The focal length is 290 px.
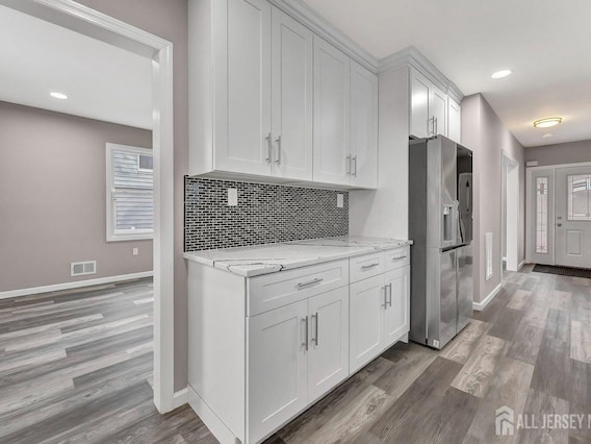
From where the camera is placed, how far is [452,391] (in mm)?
1940

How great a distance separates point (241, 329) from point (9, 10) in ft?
9.17

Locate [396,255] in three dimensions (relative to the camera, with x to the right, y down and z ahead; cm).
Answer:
(84, 28, 242)

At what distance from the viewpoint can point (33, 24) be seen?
2198 millimetres

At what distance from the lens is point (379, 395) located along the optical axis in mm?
1877

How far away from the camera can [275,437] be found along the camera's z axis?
1.54 metres

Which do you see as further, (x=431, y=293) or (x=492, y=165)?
(x=492, y=165)

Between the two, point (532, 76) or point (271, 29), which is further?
point (532, 76)

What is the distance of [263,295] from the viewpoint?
137cm

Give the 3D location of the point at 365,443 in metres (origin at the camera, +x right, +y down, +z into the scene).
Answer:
(0.36, 1.13, 1.49)

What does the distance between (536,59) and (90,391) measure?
457cm

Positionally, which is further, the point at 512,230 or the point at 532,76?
the point at 512,230

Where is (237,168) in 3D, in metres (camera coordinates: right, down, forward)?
(-0.34, -0.31, 1.69)

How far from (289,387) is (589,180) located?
7.37 metres

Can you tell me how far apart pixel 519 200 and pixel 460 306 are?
4525 millimetres

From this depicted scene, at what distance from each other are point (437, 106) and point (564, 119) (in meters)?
3.01

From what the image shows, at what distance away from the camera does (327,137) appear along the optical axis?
7.41 feet

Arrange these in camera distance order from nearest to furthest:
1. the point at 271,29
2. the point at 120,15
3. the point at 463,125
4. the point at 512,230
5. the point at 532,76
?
the point at 120,15
the point at 271,29
the point at 532,76
the point at 463,125
the point at 512,230

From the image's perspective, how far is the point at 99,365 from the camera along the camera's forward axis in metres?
2.22

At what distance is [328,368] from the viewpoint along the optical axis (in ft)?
5.73

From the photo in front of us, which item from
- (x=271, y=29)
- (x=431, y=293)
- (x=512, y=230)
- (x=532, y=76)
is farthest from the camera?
(x=512, y=230)

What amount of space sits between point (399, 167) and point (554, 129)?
14.5 ft

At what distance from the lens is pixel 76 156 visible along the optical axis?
168 inches
